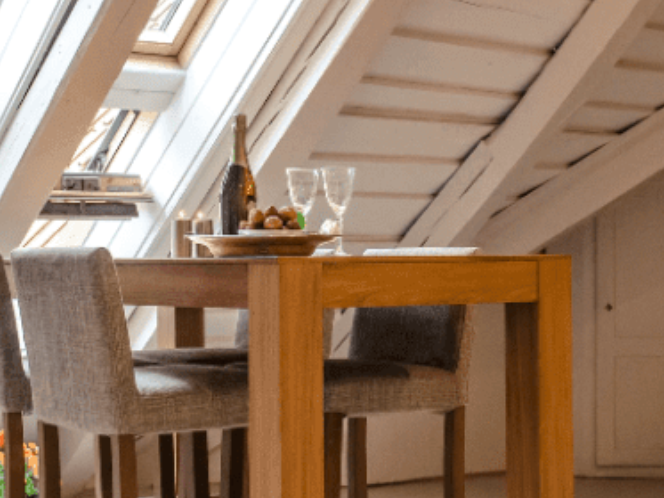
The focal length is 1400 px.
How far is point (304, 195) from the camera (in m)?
3.234
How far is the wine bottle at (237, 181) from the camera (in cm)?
324.8
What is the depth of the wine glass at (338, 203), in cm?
323.4
